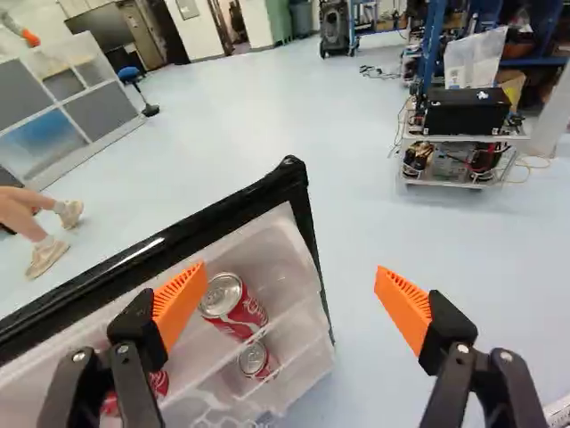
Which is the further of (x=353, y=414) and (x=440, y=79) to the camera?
(x=440, y=79)

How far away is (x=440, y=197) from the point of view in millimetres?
1228

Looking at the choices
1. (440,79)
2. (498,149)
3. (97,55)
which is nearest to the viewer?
(498,149)

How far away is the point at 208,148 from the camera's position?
228.7 cm

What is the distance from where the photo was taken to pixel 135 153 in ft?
8.527

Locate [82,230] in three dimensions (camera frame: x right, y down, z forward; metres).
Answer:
(-1.726, 0.062, 1.709)

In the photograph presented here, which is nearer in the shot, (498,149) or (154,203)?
(498,149)

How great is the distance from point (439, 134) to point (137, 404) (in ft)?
4.280

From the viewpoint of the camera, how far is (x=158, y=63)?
21.203ft

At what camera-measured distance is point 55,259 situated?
1525 mm

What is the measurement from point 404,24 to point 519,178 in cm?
333.5

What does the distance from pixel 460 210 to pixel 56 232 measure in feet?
9.826

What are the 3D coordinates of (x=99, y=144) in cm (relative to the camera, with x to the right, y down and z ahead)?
(-272.5, -109.3, 293.2)

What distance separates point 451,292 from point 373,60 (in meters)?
3.882

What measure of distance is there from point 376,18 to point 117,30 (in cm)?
666.0

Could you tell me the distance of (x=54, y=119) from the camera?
2475 millimetres

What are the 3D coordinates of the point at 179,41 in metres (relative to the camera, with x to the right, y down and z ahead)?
(-3.369, -5.350, 6.149)

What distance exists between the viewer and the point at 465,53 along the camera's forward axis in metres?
1.001

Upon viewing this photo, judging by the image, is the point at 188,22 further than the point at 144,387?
Yes

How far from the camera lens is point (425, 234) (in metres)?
1.075

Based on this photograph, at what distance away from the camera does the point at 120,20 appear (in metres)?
5.402

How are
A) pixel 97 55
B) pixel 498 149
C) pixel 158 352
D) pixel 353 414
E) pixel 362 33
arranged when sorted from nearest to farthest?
pixel 158 352
pixel 353 414
pixel 498 149
pixel 97 55
pixel 362 33

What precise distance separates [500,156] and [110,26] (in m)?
8.610
